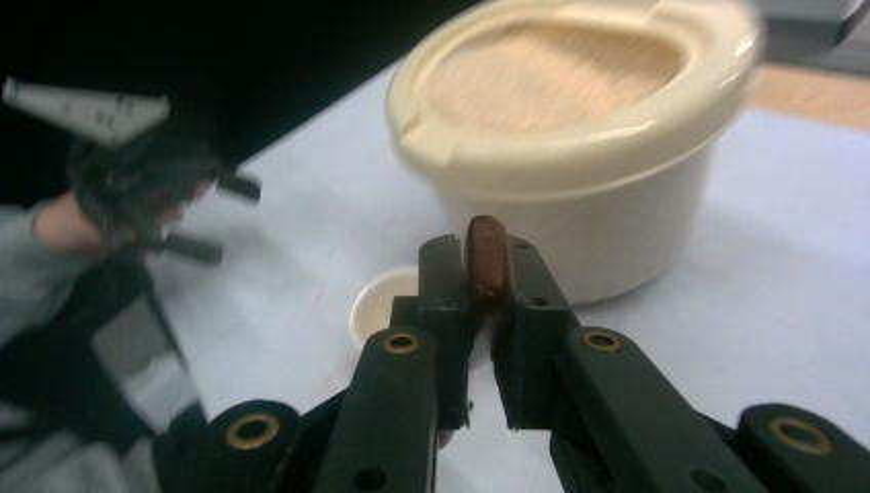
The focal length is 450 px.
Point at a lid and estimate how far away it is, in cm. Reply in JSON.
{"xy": [561, 95], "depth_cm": 25.3}
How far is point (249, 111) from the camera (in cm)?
102.1
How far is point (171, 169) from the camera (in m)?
0.365
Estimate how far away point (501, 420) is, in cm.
27.2
